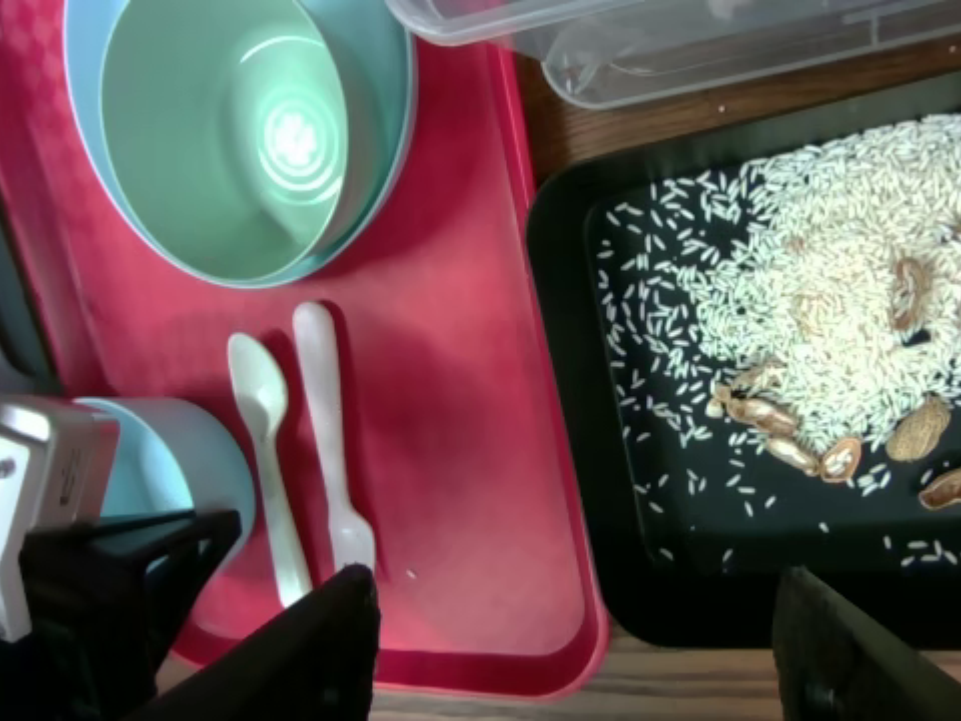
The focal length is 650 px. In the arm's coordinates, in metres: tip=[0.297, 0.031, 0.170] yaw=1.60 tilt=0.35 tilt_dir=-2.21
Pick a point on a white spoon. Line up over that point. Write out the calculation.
White spoon: at (253, 367)
Where the gripper would land: (699, 358)
Gap right in the image ≈ -0.218 m
Gap up in the image ≈ -0.019 m
Image right, in the arm's axes = (cos(yaw), sin(yaw)) = (cos(1.60), sin(1.60)) = (-0.029, 1.000)
Image up, in the arm's axes = (-sin(yaw), cos(yaw)) = (-1.000, -0.029)
Move = gap right · image right + gap up · image up = -0.218 · (-0.029, 1.000) + (-0.019) · (-1.000, -0.029) = (0.025, -0.217) m
New position = tip + move = (0.297, 0.031) + (0.025, -0.217) = (0.322, -0.186) m
Length of the move = √(0.025² + (-0.217)²) = 0.218 m
Already lined up (within 0.02 m)? 0.218 ≥ 0.02, so no
